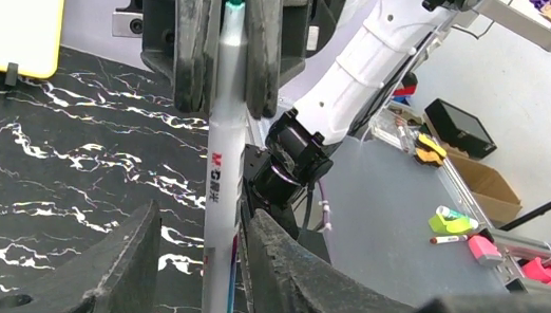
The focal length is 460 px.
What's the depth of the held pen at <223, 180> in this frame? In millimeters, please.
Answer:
Approximately 122 mm.
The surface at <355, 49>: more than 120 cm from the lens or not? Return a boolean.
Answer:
False
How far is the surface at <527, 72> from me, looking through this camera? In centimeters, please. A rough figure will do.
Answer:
Approximately 269 cm.
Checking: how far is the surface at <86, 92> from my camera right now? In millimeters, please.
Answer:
Approximately 634 mm.
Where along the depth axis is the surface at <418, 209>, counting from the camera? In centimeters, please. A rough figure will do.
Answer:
Approximately 87 cm.
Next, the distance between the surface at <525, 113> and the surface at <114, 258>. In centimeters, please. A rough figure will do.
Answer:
Approximately 289 cm.
